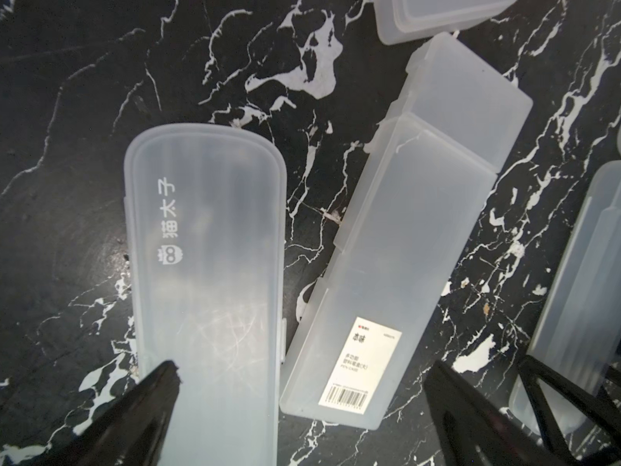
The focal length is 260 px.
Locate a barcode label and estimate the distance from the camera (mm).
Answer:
(360, 365), 156 mm

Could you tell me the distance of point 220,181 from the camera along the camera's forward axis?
0.126m

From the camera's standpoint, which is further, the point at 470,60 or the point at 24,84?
the point at 470,60

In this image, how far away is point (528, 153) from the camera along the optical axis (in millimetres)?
185

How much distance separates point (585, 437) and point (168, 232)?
1.424ft

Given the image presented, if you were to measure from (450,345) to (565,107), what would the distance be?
0.179 metres

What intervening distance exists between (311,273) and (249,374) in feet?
0.214

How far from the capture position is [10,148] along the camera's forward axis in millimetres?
112

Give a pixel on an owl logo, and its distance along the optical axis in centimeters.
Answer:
[171, 255], 12.6 centimeters

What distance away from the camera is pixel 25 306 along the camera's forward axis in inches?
5.01

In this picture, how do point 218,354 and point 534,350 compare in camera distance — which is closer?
point 218,354

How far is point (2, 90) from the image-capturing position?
10.7 centimetres

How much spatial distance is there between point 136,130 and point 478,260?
0.228 metres

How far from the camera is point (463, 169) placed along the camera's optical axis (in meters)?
0.146

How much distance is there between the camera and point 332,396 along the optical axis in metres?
0.156

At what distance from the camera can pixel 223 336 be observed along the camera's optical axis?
0.145m

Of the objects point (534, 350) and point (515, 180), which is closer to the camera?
point (515, 180)

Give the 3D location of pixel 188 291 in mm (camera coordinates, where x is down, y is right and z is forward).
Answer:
(28, -64, 135)

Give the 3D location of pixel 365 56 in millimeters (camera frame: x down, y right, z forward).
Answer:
(-91, 30, 142)
